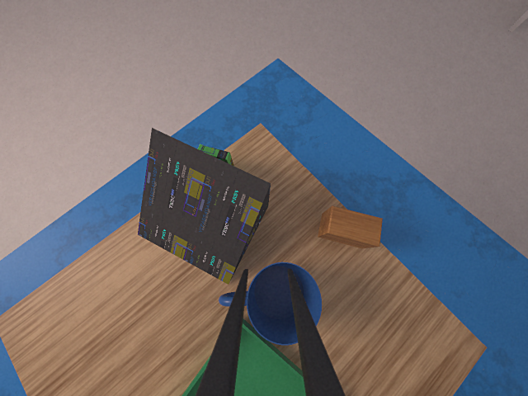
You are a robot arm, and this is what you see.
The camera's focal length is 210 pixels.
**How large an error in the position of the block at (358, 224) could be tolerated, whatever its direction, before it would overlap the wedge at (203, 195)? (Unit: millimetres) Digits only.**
82

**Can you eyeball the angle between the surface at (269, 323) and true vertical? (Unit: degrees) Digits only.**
4

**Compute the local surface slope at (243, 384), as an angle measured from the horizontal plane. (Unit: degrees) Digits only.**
0

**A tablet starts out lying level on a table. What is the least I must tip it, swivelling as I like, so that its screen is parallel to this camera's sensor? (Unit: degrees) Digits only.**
17

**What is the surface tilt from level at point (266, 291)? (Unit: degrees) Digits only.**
0

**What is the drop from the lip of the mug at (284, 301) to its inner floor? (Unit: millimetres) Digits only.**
69

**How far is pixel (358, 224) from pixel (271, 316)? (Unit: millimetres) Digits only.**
165

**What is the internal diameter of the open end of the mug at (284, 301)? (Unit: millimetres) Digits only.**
77

